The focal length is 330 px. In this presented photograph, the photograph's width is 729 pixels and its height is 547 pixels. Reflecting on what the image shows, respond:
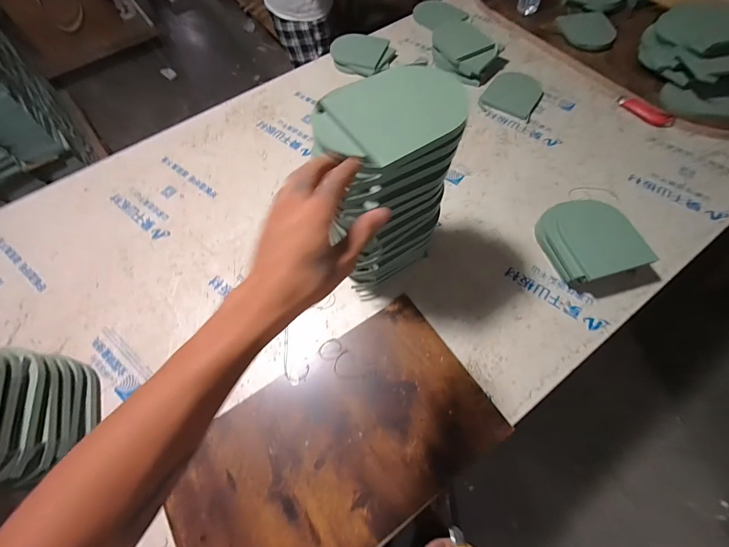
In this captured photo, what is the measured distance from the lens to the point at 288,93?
103.1 cm

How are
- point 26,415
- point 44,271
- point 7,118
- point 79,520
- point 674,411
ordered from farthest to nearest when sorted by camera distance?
point 674,411 → point 7,118 → point 44,271 → point 26,415 → point 79,520

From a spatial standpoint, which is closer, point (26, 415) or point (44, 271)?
point (26, 415)

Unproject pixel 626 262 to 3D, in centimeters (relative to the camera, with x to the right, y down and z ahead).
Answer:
(52.7, -2.3, 67.4)

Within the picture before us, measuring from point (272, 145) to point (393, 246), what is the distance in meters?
0.560

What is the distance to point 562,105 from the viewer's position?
0.970m

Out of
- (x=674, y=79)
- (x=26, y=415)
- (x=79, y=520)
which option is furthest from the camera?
(x=674, y=79)

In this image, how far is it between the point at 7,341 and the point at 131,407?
0.763 meters

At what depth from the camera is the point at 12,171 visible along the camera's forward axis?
1.289 m

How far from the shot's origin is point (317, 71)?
107.8 centimetres

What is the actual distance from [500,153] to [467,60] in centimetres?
32.5

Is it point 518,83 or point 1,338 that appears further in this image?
point 518,83

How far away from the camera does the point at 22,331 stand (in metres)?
0.719

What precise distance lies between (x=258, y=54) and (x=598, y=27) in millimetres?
2154

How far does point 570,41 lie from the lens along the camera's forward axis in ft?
3.481

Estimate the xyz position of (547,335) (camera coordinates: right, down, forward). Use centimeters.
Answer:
(37.2, 12.7, 67.9)

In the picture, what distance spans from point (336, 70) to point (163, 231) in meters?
0.733

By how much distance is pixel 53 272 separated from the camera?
786 millimetres

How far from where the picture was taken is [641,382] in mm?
1456

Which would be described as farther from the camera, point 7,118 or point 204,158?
point 7,118

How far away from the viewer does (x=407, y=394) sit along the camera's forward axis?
2.081ft

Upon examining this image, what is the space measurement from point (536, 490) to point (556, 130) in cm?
127.5

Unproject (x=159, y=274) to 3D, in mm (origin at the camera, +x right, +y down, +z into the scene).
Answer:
(-475, 3, 774)
